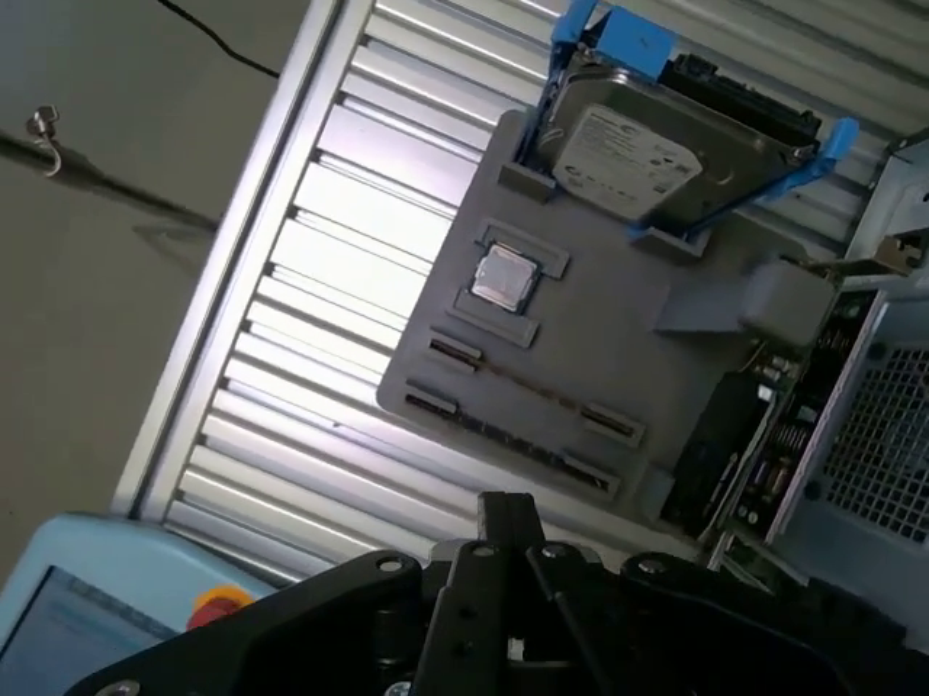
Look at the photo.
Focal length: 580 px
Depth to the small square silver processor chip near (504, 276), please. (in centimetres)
About 35.0cm.

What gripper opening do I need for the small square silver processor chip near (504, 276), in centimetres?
About 3.5cm.

